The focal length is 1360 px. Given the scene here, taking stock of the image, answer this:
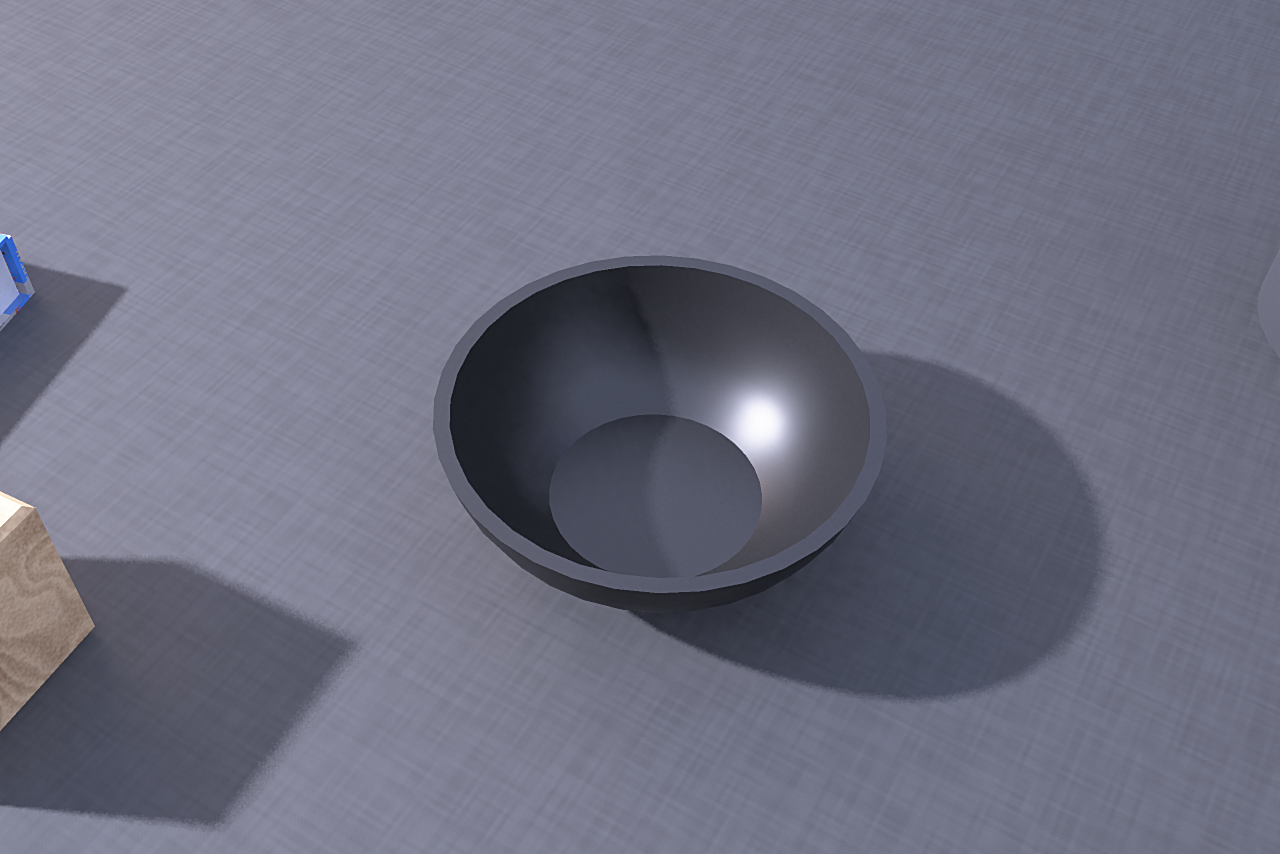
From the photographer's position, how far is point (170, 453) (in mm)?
278

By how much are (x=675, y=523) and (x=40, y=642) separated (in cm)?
11.6

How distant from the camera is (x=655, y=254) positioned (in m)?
0.323

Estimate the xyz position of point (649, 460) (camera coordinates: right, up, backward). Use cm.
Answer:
(0.2, -0.7, -27.5)

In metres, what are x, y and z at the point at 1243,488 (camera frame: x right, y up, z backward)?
(0.124, -0.013, -0.279)

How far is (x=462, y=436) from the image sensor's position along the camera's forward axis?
252 mm

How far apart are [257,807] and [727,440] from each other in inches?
4.50

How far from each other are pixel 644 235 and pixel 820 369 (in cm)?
7.7

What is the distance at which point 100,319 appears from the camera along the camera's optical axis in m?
0.304

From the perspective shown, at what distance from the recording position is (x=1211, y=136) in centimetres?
35.9

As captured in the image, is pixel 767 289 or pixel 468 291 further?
pixel 468 291

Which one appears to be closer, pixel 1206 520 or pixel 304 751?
pixel 304 751

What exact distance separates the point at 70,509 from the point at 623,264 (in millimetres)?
120

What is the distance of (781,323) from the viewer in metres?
0.273

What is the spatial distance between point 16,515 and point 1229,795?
209 millimetres

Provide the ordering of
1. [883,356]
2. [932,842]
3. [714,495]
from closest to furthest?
1. [932,842]
2. [714,495]
3. [883,356]

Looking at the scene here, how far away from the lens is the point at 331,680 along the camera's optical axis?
0.801ft

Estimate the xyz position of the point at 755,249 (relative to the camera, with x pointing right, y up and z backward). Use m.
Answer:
(0.028, 0.042, -0.325)

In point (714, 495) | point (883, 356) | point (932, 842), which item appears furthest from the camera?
point (883, 356)

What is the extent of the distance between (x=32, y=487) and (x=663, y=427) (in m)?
0.127

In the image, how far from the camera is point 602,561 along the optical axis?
0.846 feet

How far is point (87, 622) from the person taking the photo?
24.7cm

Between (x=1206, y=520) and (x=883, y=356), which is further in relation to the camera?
(x=883, y=356)
